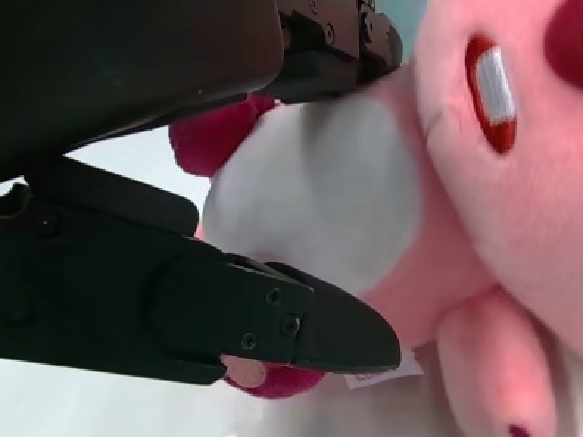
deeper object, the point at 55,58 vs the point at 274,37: point at 274,37
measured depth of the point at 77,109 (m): 0.068
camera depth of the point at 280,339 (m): 0.112
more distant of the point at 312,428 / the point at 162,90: point at 312,428
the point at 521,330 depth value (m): 0.151
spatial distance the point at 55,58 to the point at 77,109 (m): 0.006
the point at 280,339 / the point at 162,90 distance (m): 0.056
